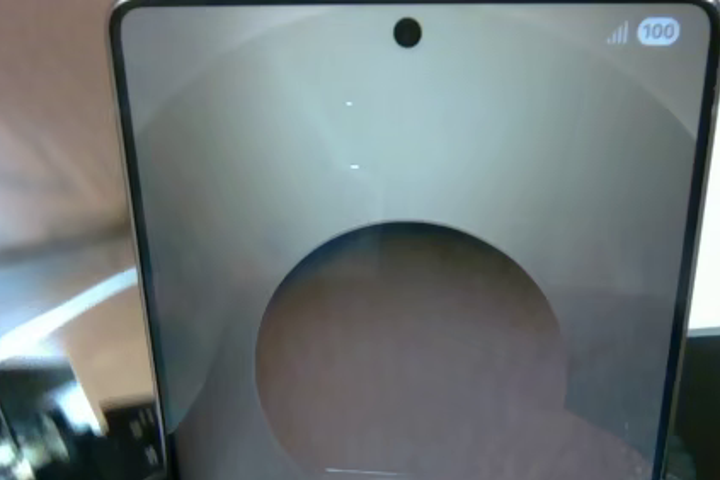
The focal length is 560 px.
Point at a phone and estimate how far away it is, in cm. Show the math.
Pixel: (417, 167)
Edge pixels: (147, 307), (686, 307)
Span in the image = 686 - 147 = 539 px
Physical span: about 7.8 cm
Depth = focal length * physical span / span in the image = 560 * 7.8 / 539 = 8.1 cm
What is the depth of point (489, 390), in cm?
8.3
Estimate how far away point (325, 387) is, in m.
0.083
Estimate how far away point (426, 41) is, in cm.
7.0
